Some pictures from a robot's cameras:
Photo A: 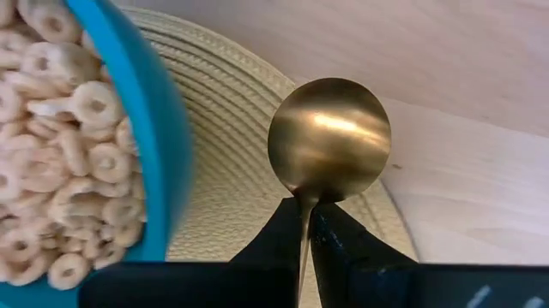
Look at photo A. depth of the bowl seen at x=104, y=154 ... 10 cm
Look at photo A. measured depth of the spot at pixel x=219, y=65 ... 13 cm
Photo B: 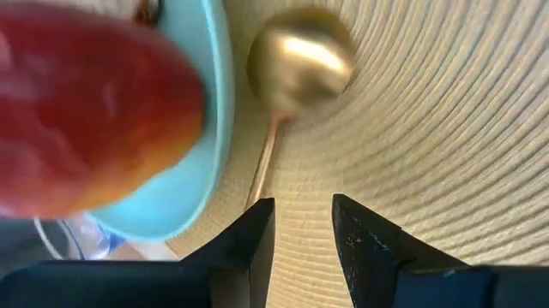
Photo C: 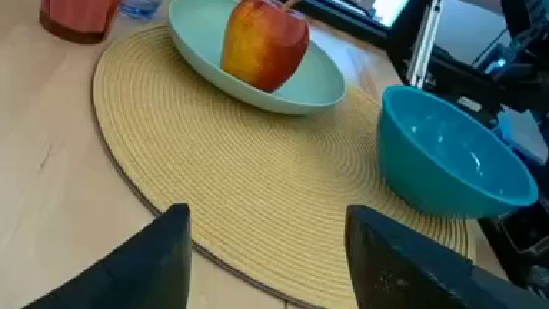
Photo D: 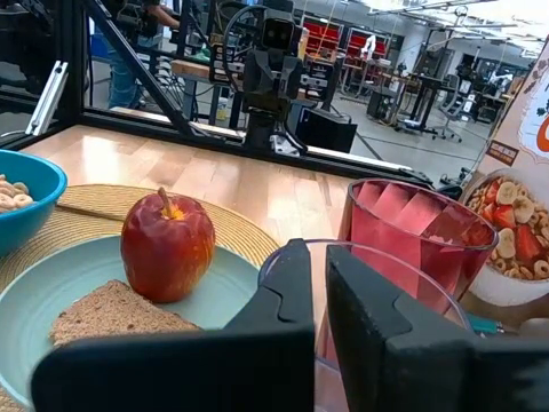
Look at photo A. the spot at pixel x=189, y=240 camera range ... 16 cm
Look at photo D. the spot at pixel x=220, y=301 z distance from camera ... 32 cm
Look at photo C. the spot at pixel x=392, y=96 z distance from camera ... 45 cm
